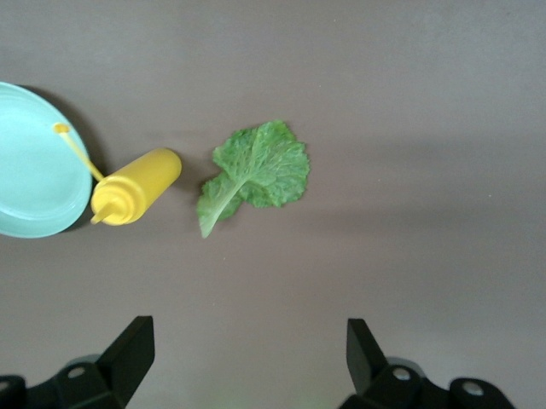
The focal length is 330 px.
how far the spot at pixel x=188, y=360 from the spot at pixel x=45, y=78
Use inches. It's about 18.2 inches.
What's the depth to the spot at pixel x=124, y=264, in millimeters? I'd estimate 485 millimeters.
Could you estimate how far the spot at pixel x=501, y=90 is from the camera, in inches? Roughly 15.7 inches.
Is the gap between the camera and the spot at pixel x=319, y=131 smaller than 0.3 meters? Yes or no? no
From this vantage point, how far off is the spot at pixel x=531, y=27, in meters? I'd say 0.376 meters.
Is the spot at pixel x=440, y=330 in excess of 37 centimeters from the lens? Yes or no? yes
